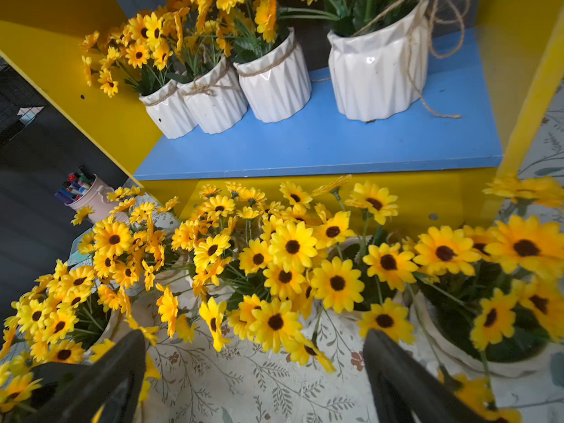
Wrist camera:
Suppose the lens faces south horizontally: is the sunflower located at column 529, row 245 more to the west or east of the image centre?
Answer: West.
Say the white ribbed pot located at column 369, row 64 is blown leftward. Does it drift toward the middle or the edge of the image?
Answer: The middle.
Of the gripper's right or left sides in the wrist camera view, which one has the sunflower located at column 529, row 245?
Answer: Right.
